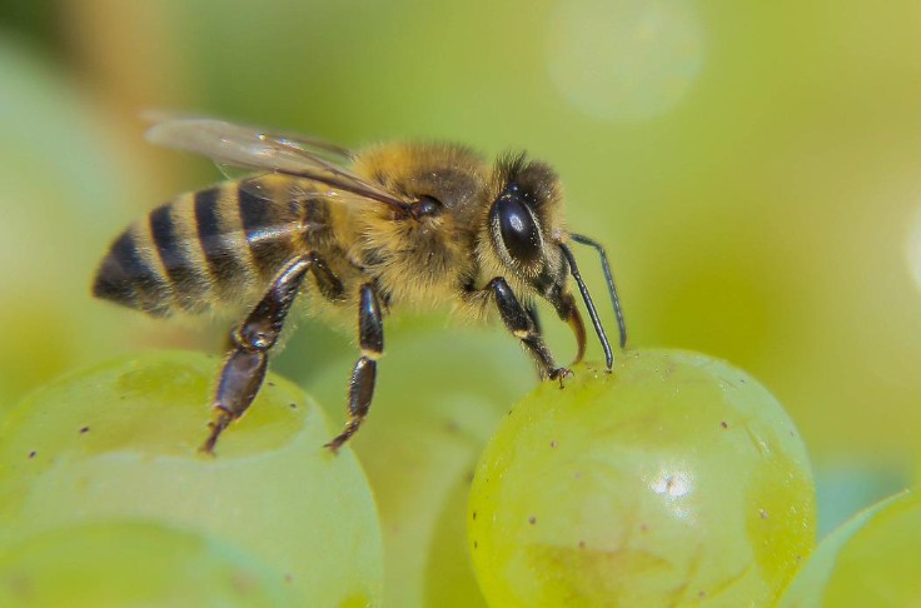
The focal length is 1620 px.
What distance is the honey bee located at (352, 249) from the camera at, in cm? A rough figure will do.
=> 5 centimeters.
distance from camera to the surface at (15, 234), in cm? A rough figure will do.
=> 4 centimeters.
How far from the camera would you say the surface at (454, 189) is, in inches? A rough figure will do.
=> 2 inches.
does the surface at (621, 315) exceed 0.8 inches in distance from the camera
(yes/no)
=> Yes.
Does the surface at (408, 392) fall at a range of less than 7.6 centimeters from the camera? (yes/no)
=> Yes.
